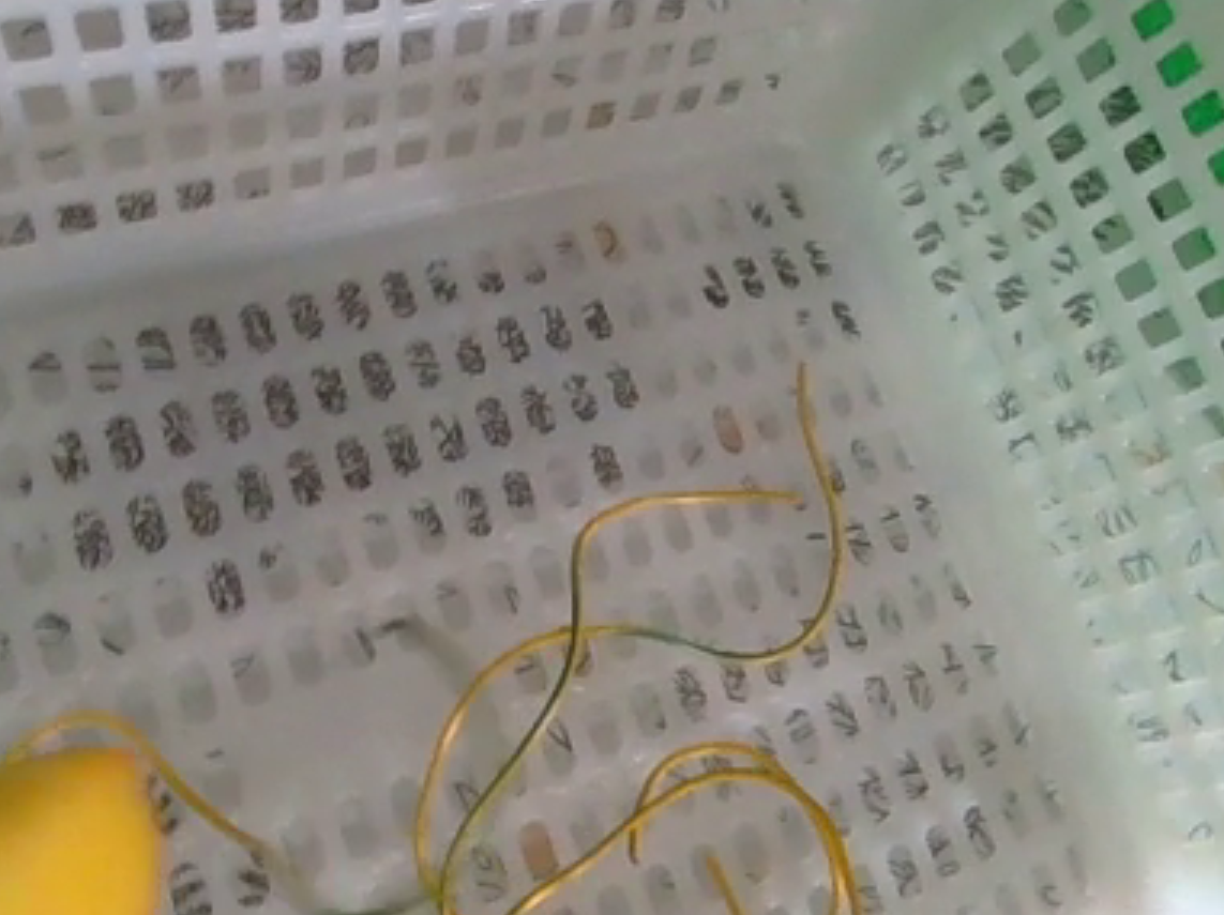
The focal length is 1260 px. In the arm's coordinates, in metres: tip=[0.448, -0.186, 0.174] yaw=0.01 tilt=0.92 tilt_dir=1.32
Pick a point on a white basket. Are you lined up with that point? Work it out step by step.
White basket: pixel (265, 152)
Where the gripper would land, going straight down: (440, 864)
Error right in the image ≈ -0.045 m
Error up in the image ≈ 0.122 m
Image right, in the arm's axes = (cos(yaw), sin(yaw)) = (cos(0.01), sin(0.01)) = (1.000, 0.010)
Image up, in the arm's axes = (-sin(yaw), cos(yaw)) = (-0.010, 1.000)
Move = error right × image right + error up × image up = -0.045 × (1.000, 0.010) + 0.122 × (-0.010, 1.000) = (-0.046, 0.122) m
New position = tip + move = (0.448, -0.186) + (-0.046, 0.122) = (0.402, -0.064) m
Distance to move = √((-0.046)² + 0.122²) = 0.130 m
Lined up (within 0.02 m)? 0.130 ≥ 0.02, so no
